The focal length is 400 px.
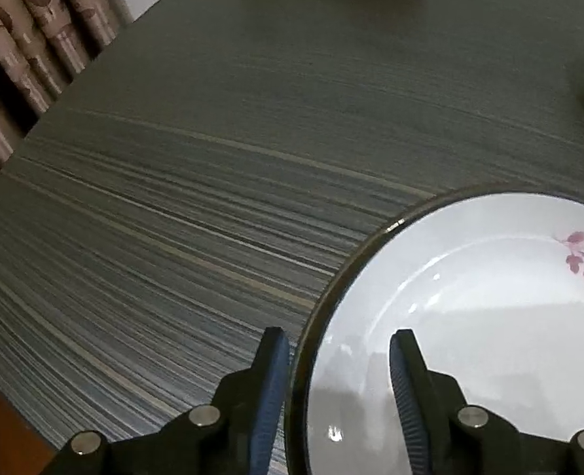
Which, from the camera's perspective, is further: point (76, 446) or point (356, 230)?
point (356, 230)

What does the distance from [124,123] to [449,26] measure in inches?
10.35

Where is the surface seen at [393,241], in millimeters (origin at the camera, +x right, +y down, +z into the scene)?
(37, 2, 145)

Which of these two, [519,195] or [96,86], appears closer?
[519,195]

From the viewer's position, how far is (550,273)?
148 millimetres

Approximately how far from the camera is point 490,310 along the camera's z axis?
15.0 centimetres

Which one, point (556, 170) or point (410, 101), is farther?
point (410, 101)

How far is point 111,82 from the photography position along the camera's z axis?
12.12 inches

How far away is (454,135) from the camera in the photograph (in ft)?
0.71

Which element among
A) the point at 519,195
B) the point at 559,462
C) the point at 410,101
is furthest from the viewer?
the point at 410,101

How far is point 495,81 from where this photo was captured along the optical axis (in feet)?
0.78

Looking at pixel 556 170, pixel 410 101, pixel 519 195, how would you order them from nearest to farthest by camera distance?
pixel 519 195
pixel 556 170
pixel 410 101

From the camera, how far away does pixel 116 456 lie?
0.233 feet

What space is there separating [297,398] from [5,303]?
8.34 inches

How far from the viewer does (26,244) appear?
235 mm

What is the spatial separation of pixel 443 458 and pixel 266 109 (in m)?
0.23

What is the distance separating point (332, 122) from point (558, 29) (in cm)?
23.4

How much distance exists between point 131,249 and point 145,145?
0.08m

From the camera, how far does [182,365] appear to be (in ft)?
0.59

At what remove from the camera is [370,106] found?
239 mm

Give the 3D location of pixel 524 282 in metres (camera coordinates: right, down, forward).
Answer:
(0.098, 0.019, 0.150)

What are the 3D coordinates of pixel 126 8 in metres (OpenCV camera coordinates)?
(-0.363, -0.473, 0.702)

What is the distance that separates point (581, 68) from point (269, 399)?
31.8cm
